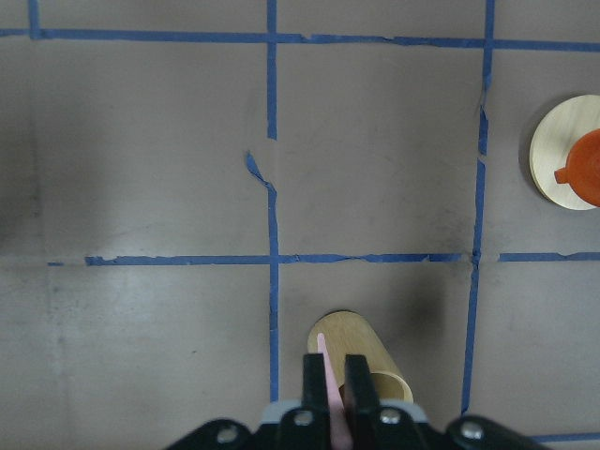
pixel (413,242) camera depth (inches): 19.8
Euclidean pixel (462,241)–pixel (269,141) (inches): 9.9
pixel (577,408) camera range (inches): 21.7
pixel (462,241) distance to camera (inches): 20.0
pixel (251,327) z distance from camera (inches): 19.9
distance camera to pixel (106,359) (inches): 19.6
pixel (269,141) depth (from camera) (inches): 18.7
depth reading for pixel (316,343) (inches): 18.4
